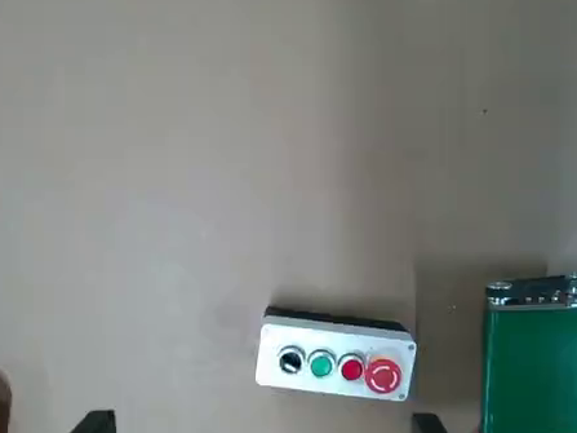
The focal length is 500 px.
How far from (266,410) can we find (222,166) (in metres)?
0.305

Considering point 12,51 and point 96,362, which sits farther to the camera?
point 96,362

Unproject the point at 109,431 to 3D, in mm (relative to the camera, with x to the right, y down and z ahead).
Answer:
(-50, 60, 136)

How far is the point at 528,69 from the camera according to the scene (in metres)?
0.569

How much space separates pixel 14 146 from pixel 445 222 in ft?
1.652

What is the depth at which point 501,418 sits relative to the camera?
1.791 feet

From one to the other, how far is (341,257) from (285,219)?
0.262 feet

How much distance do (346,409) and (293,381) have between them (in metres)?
0.123

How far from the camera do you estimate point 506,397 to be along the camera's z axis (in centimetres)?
54.4

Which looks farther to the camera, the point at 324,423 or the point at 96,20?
the point at 324,423

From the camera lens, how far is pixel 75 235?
588 millimetres

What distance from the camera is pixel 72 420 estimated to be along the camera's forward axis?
612 millimetres

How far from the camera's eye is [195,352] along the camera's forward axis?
1.979ft

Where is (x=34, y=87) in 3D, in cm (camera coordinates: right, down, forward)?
(-28.3, -14.3, 57.1)

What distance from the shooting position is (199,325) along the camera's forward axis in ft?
1.966

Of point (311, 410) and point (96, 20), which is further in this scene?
point (311, 410)

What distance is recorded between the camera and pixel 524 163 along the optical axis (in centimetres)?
58.0

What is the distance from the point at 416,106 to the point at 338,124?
89 mm

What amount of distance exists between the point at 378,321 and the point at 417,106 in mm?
252

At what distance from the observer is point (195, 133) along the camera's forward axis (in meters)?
0.576

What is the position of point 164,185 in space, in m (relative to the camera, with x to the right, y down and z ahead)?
(-0.142, -0.035, 0.582)
